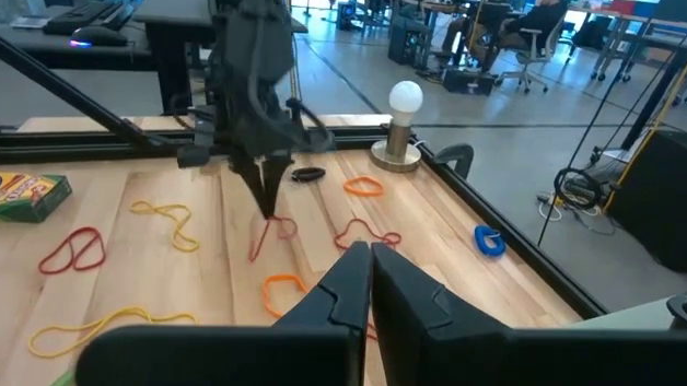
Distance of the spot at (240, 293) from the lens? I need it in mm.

Approximately 386 mm.

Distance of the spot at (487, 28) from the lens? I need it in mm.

Approximately 4317 mm.

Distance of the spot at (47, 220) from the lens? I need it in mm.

Approximately 441 mm.

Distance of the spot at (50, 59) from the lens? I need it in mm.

Approximately 857 mm.

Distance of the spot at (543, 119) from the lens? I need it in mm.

Approximately 3757 mm.

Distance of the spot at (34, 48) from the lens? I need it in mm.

Approximately 835 mm.

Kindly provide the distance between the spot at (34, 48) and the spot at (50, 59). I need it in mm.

Approximately 35 mm.

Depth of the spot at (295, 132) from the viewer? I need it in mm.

Approximately 350 mm.

